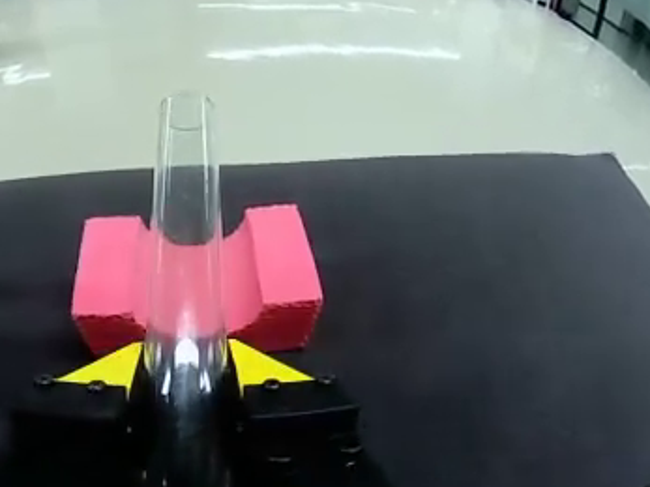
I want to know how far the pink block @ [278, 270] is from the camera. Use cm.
12.9 centimeters or so.
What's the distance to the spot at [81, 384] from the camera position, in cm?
7.6 centimeters or so.
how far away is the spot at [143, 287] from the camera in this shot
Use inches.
The spot at [143, 287] sits about 4.7 inches away.
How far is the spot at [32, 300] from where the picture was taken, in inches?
The camera is 5.3 inches from the spot at [32, 300].
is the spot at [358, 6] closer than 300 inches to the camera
yes
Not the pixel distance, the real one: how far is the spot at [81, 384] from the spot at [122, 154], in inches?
Best guess: 58.9 inches.
